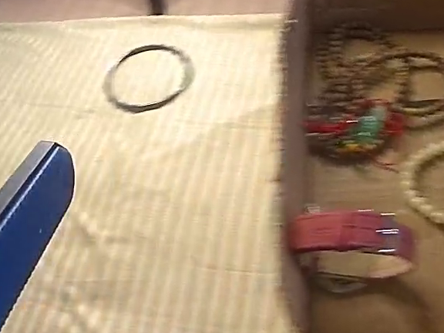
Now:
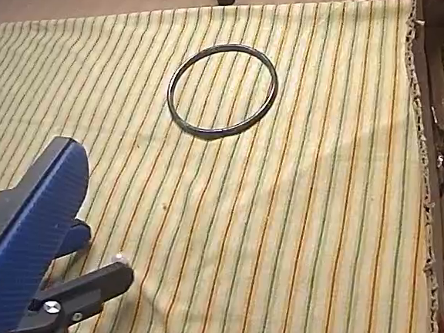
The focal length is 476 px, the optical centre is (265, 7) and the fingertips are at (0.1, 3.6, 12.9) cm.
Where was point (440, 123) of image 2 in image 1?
[308, 101]
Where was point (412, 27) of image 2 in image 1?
[284, 28]
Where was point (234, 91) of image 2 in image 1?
[157, 78]
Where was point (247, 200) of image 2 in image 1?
[161, 155]
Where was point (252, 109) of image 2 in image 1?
[170, 91]
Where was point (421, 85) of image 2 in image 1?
[290, 72]
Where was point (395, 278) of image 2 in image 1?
[270, 213]
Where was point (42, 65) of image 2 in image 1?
[6, 58]
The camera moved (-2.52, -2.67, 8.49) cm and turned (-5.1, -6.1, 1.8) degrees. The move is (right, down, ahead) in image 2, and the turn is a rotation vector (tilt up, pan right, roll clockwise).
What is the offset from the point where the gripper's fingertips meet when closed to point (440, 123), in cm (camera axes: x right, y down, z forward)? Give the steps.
In image 1: (308, 101)
Lens distortion: too large to triangulate
Depth ≈ 23.3 cm
Right of the camera ≈ 9.2 cm
Down from the camera ≈ 6.1 cm
Offset = (right, down, depth) - fingertips = (9.2, 6.1, 23.3) - (0.1, 3.6, 12.9) = (9.1, 2.5, 10.4) cm
Is that point where the fingertips would close? no
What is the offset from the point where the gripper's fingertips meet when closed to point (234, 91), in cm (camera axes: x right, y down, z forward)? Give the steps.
In image 1: (157, 78)
Lens distortion: small
With the camera's turn undone = (157, 78) rotated by (5.1, 6.1, -1.8) degrees = (212, 37)
Shift in y = 37 - 91 = -54 px
Pixels from centre = 37 - 7 = 30 px
Depth = (focal length * move down - pixels from centre * move ahead) / shift = (476 * (-2.67) - 30 * 8.49) / (-54) = (-1270.92 - 254.7) / (-54) = -1525.62 / (-54) = 28.3 cm
Right of the camera = (x - centre x) * depth / focal length = (234 - 265) * 28.3 / 476 = -1.8 cm
Down from the camera = (y - centre y) * depth / focal length = (91 - 7) * 28.3 / 476 = 5.0 cm
Offset = (right, down, depth) - fingertips = (-1.8, 5.0, 28.3) - (0.1, 3.6, 12.9) = (-1.9, 1.4, 15.4) cm
Is that point where the fingertips would close? no
